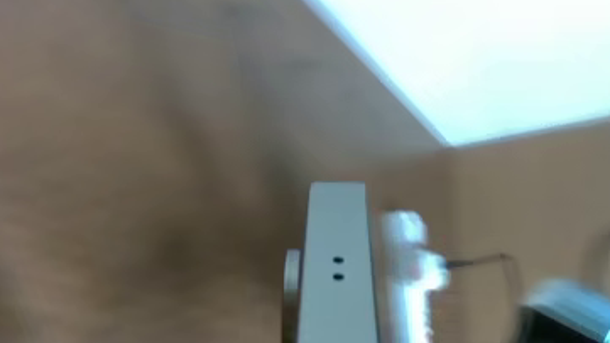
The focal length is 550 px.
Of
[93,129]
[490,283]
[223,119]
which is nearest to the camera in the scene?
[93,129]

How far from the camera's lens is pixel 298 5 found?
59.0 cm

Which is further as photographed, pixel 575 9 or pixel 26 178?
pixel 575 9

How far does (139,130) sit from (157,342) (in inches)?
5.00

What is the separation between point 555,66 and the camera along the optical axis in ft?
2.721

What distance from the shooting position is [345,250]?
0.314 feet

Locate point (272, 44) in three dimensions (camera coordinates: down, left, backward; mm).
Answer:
(-116, 29, -522)

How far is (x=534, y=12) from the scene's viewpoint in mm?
678

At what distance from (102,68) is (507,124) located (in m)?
0.913

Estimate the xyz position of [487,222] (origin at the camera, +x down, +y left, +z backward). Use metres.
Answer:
(0.103, -0.372, -1.092)

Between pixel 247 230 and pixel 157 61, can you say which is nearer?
pixel 157 61

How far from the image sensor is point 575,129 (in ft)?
3.444

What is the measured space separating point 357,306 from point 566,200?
3.483 ft

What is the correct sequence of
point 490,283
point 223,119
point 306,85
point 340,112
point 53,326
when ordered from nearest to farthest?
point 53,326, point 223,119, point 306,85, point 340,112, point 490,283

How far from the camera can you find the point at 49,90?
28.9 cm

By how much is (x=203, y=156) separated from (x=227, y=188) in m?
0.033

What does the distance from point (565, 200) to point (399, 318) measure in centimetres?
52.8

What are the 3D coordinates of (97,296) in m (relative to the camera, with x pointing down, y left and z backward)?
(0.066, 0.108, -0.290)

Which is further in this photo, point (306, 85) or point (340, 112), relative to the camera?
point (340, 112)

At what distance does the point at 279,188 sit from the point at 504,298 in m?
0.734

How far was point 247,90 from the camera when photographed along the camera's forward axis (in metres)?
0.466

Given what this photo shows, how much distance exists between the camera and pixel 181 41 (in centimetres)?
39.6

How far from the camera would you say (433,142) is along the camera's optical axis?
106.9 cm
